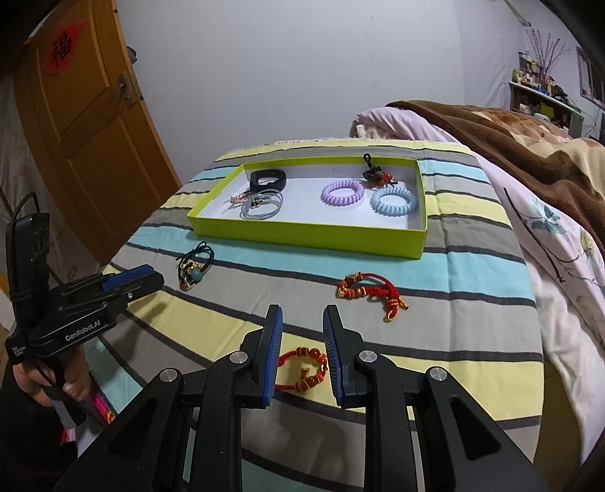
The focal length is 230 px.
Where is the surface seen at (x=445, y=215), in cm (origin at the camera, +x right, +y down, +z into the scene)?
(16.0, -4.3, 22.0)

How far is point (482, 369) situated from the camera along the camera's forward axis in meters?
0.110

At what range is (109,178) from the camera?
2.908ft

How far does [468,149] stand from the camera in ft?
1.077

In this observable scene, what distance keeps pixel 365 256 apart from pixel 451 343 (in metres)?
0.111

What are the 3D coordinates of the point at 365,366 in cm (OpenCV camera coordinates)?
(2.2, 3.9, 7.2)

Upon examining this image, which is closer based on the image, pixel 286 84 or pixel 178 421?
pixel 178 421

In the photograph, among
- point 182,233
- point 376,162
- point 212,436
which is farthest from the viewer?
point 182,233

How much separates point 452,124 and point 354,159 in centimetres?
43.1

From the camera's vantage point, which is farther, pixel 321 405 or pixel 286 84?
pixel 286 84

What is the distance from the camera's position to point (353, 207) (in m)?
0.263

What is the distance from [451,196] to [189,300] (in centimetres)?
32.5

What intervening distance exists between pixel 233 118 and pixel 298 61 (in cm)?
49.2

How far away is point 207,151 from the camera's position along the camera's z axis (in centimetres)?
123.8

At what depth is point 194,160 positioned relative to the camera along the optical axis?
126.3cm

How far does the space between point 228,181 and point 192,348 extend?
0.261 metres

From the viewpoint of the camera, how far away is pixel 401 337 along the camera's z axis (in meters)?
0.150

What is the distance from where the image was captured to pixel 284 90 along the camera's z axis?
3.472 ft

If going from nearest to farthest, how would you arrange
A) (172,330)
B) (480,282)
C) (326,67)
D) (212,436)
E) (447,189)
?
(212,436), (480,282), (172,330), (447,189), (326,67)

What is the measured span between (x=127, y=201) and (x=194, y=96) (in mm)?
696

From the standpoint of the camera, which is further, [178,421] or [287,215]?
[287,215]

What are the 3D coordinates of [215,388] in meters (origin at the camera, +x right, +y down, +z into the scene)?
(-0.027, 0.042, 0.061)

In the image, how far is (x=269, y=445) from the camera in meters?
0.112
